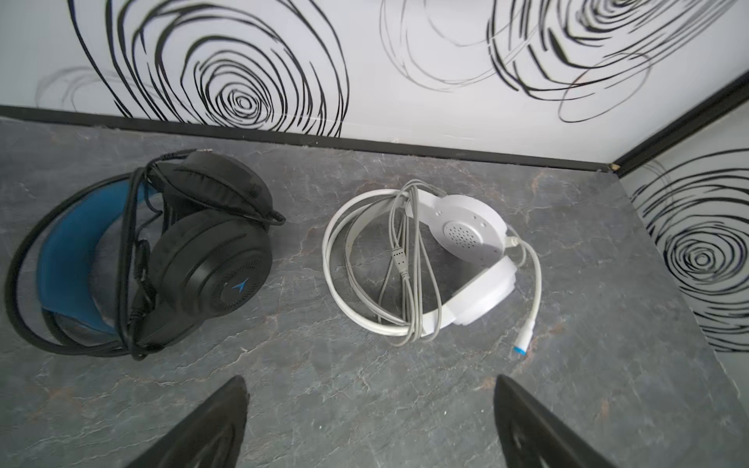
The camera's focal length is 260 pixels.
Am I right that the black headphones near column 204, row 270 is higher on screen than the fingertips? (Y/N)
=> Y.
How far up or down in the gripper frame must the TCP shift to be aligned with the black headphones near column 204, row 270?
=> 0.028 m down.
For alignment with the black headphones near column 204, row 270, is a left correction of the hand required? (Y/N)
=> Y
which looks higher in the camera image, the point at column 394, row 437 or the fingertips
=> The fingertips.
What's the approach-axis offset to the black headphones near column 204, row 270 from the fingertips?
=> About 0.116 m.
